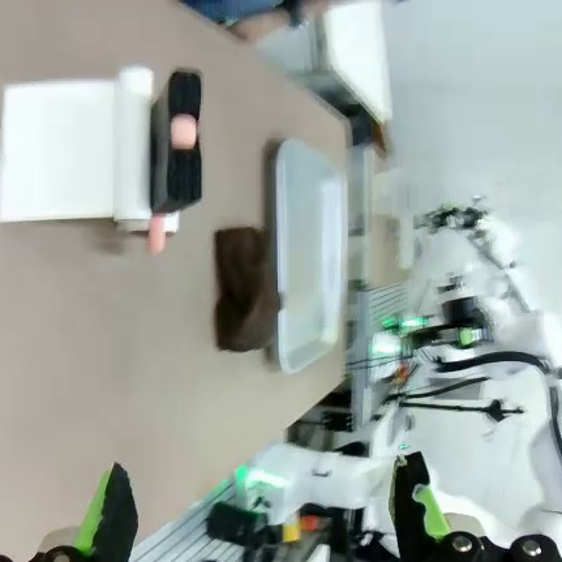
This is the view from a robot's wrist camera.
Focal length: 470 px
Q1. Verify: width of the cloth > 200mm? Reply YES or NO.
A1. NO

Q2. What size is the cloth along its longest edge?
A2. 158mm

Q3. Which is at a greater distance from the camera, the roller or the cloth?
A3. the cloth

